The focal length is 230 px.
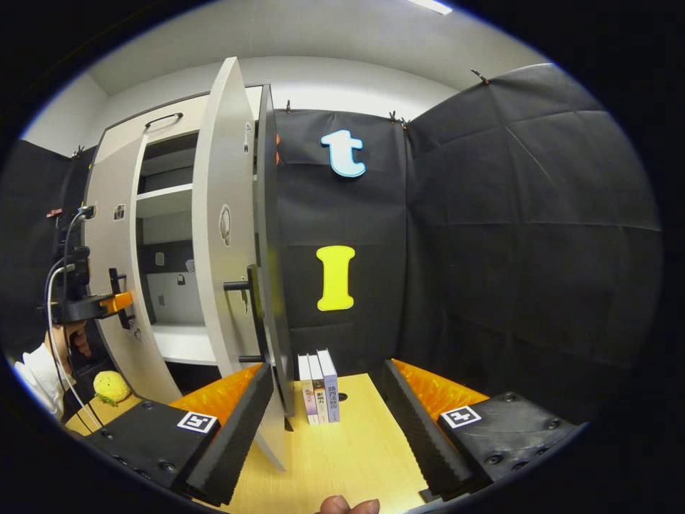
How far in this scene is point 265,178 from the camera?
1.233ft

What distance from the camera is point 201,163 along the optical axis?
0.526 ft

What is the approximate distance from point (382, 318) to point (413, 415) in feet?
3.066

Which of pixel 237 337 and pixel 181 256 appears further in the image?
pixel 181 256

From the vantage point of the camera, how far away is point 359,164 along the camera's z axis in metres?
0.897

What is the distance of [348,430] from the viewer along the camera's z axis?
48.6 cm

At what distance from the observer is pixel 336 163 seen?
2.842 feet

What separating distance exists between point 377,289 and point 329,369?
0.515m

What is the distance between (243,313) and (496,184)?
74.2 cm

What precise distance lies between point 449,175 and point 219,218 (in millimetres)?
797

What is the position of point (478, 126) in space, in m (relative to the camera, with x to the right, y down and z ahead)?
(0.481, -0.511, 0.565)

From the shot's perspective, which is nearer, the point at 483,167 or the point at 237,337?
the point at 237,337

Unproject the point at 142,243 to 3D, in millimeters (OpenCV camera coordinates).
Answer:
(-669, -60, 553)

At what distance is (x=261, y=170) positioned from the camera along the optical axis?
35.8cm

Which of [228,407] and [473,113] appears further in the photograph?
[473,113]

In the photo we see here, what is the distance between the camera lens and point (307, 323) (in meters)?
0.886

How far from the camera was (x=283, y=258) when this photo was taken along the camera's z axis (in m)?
0.846

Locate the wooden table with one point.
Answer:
(337, 457)
